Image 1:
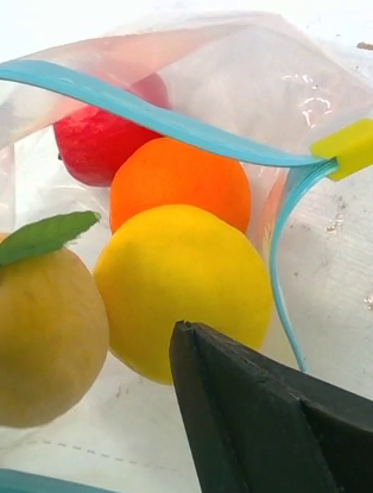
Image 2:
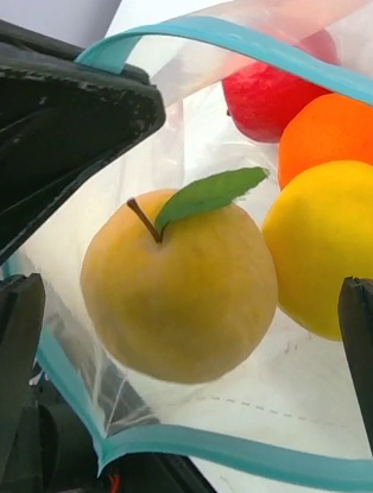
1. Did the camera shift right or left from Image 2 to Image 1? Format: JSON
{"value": "right"}
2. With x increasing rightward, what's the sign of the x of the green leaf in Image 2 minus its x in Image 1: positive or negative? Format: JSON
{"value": "positive"}
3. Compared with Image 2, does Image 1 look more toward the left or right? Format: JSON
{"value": "right"}
